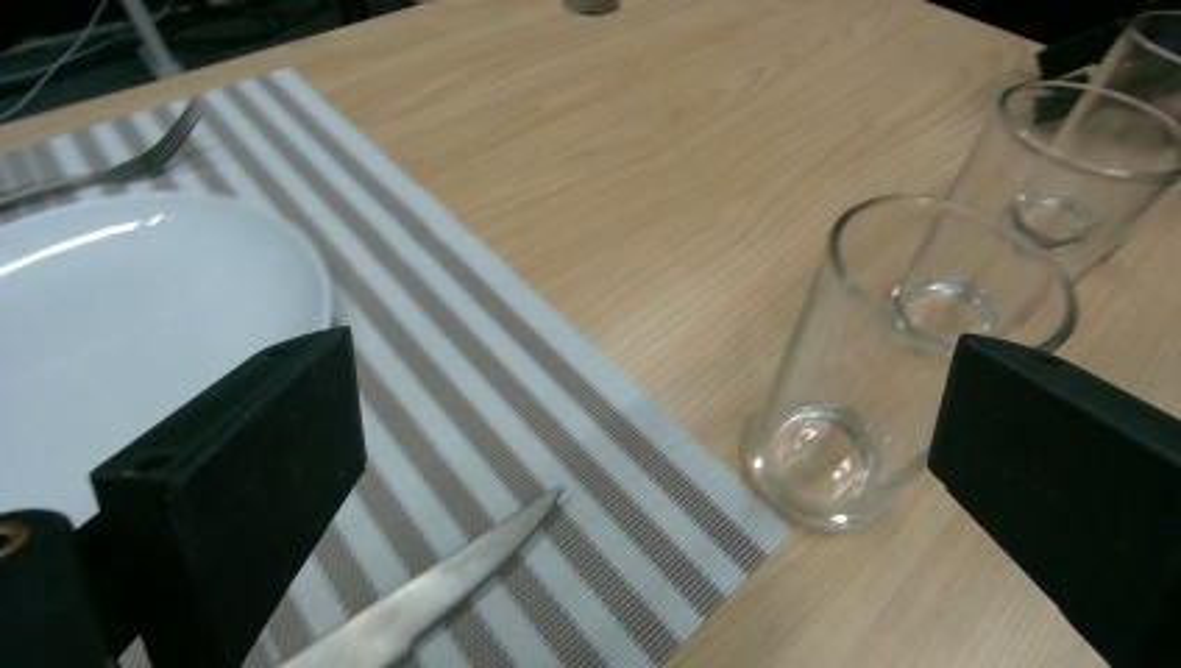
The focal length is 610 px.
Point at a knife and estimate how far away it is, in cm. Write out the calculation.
Position in the image: (374, 638)
Endpoints: (418, 574), (445, 613)
Size in pixels = sqrt((445 - 418)**2 + (613 - 574)**2) = 47 px
Physical size ~ 1.6 cm
Distance from the camera = focal length * physical size / size in pixels = 610 * 1.6 / 47 = 20.8 cm
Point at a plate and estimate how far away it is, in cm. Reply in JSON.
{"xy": [157, 285], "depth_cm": 29.0}
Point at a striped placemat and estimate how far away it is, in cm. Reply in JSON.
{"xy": [505, 416], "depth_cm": 25.6}
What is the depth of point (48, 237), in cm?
29.3
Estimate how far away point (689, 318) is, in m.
0.294
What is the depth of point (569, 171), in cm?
36.7
